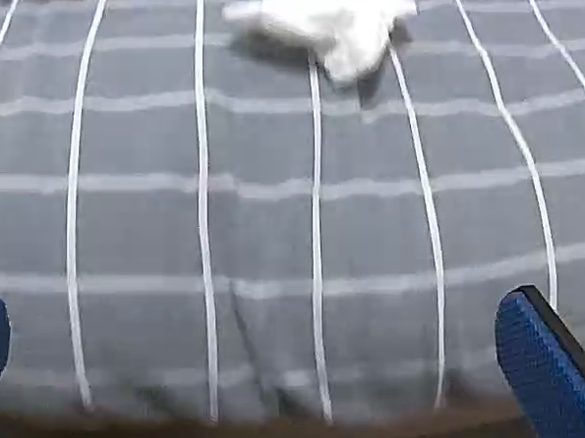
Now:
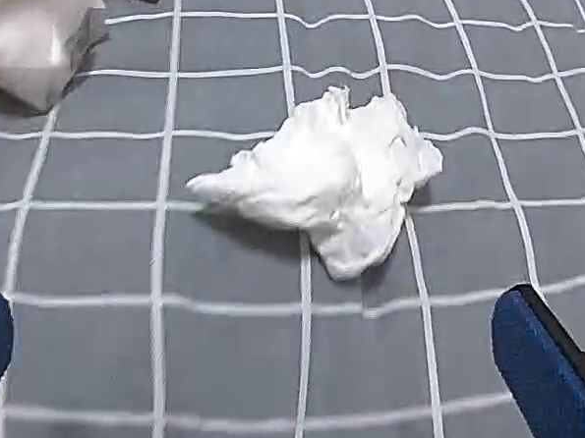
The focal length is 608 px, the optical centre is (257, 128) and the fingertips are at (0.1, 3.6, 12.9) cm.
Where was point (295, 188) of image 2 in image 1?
[302, 11]
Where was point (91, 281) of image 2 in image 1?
[146, 88]
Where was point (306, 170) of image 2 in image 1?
[310, 3]
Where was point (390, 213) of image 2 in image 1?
[377, 34]
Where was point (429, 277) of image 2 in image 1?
[412, 93]
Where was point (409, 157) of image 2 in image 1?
[390, 0]
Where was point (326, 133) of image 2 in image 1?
out of view
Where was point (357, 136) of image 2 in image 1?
out of view
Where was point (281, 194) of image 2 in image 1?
[292, 15]
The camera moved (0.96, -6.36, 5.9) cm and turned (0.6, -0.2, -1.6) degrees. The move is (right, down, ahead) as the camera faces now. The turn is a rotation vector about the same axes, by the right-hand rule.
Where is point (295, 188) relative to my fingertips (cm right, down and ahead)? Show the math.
In image 1: (302, 11)
Lens distortion: small
With the camera's turn undone = (302, 11) rotated by (-0.6, 0.2, 1.6) degrees = (307, 19)
Shift in y = 19 - 188 = -169 px
Pixels from centre = 19 - 128 = -109 px
Depth = (focal length * move down - pixels from centre * move ahead) / shift = (608 * (-6.36) - (-109) * 5.9) / (-169) = (-3866.88 - (-643.1)) / (-169) = -3223.78 / (-169) = 19.1 cm
Right of the camera = (x - centre x) * depth / focal length = (295 - 257) * 19.1 / 608 = 1.2 cm
Down from the camera = (y - centre y) * depth / focal length = (188 - 128) * 19.1 / 608 = 1.9 cm
From the fingertips = (right, down, depth) - fingertips = (1.2, 1.9, 19.1) - (0.1, 3.6, 12.9) = (1.1, -1.7, 6.2) cm
Between the fingers? no
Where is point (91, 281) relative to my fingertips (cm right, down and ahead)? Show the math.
In image 1: (146, 88)
Lens distortion: small
With the camera's turn undone = (146, 88) rotated by (-0.6, 0.2, 1.6) degrees = (149, 91)
Shift in y = 91 - 281 = -190 px
Pixels from centre = 91 - 128 = -37 px
Depth = (focal length * move down - pixels from centre * move ahead) / shift = (608 * (-6.36) - (-37) * 5.9) / (-190) = (-3866.88 - (-218.3)) / (-190) = -3648.58 / (-190) = 19.2 cm
Right of the camera ~ -5.5 cm
Down from the camera ~ 5.1 cm
From the fingertips = (right, down, depth) - fingertips = (-5.5, 5.1, 19.2) - (0.1, 3.6, 12.9) = (-5.6, 1.5, 6.3) cm
Between the fingers? no
